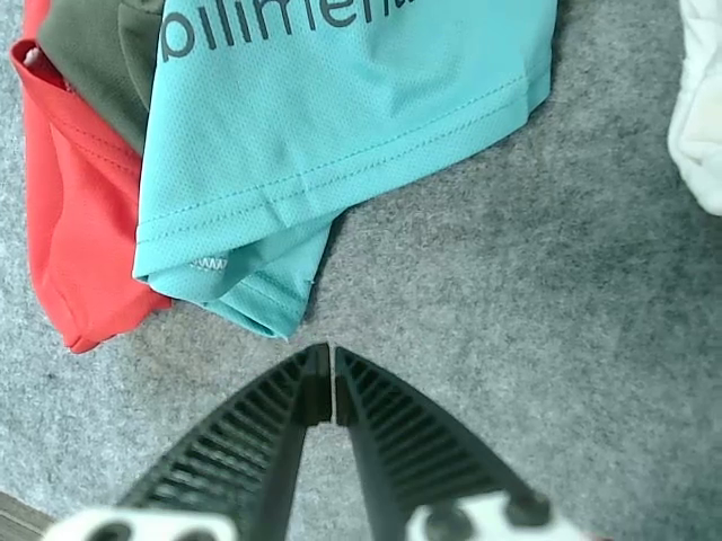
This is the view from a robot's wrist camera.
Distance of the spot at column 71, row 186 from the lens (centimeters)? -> Approximately 20.0 centimeters.
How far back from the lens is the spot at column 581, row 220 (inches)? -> Approximately 7.6 inches.
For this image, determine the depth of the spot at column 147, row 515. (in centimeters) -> Approximately 7.6 centimeters.
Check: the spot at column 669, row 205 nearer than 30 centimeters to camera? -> Yep.
